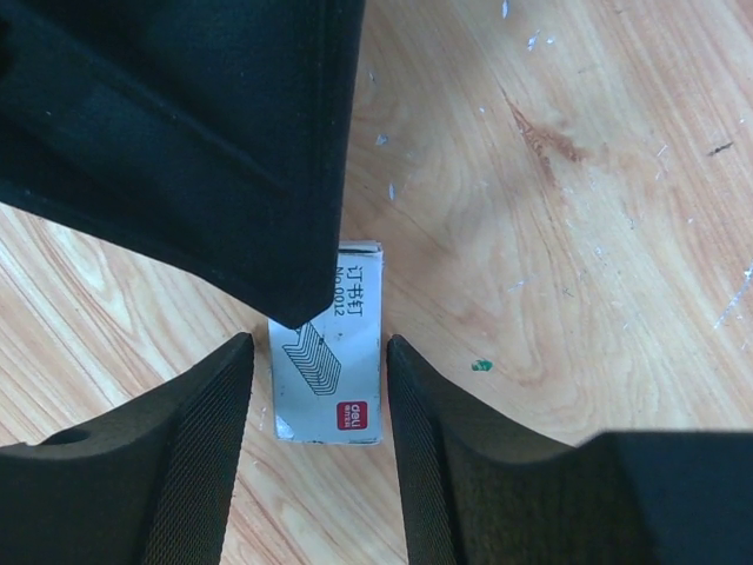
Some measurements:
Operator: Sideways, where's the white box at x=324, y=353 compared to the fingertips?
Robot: 2mm to the right or so.
